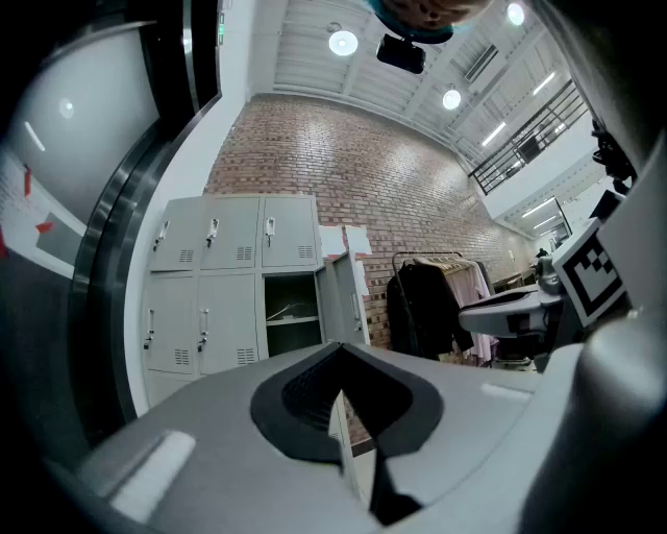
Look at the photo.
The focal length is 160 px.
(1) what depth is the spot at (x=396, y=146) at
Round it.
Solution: From where the picture was taken, the spot at (x=396, y=146) is about 2.40 meters away.
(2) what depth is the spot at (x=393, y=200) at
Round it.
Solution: From where the picture was taken, the spot at (x=393, y=200) is about 1.73 meters away.
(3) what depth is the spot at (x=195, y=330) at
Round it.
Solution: From where the picture was taken, the spot at (x=195, y=330) is about 0.49 meters away.
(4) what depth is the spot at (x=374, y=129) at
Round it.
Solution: From where the picture was taken, the spot at (x=374, y=129) is about 2.44 meters away.
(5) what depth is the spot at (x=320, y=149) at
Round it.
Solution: From where the picture was taken, the spot at (x=320, y=149) is about 1.72 meters away.
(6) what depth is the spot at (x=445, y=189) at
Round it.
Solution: From where the picture was taken, the spot at (x=445, y=189) is about 2.37 meters away.
